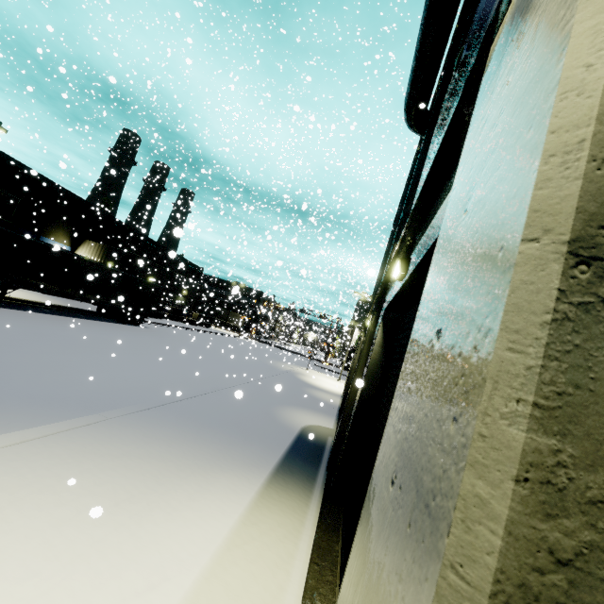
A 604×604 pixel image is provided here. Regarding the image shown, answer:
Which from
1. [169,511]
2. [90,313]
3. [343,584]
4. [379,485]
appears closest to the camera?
[379,485]

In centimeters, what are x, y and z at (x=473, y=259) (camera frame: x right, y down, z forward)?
(47, -12, 83)

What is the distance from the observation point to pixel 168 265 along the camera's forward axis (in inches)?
2133

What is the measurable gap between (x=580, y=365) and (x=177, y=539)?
5159mm

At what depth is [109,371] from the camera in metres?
11.2

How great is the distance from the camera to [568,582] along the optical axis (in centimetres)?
43

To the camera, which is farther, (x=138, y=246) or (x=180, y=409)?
(x=138, y=246)

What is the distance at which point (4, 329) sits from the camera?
39.9 feet

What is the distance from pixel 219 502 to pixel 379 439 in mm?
2946

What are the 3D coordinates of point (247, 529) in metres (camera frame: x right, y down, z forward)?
(-0.84, 3.53, 4.68)

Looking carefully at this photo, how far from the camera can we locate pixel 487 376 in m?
0.54

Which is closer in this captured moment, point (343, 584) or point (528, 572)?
point (528, 572)

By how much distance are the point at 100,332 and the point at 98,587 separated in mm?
17966

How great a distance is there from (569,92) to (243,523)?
19.5 feet

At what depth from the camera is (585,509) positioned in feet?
1.45

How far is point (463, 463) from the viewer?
0.53 meters

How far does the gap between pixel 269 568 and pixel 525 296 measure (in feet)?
16.8

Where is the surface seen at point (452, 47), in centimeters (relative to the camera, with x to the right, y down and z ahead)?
(471, -795, 945)

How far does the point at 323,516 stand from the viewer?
5.99 metres

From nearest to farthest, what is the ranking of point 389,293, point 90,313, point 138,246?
point 389,293
point 90,313
point 138,246

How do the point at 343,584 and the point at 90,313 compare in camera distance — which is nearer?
the point at 343,584

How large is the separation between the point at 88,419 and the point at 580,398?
8.15m

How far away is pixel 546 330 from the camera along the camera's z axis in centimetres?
49
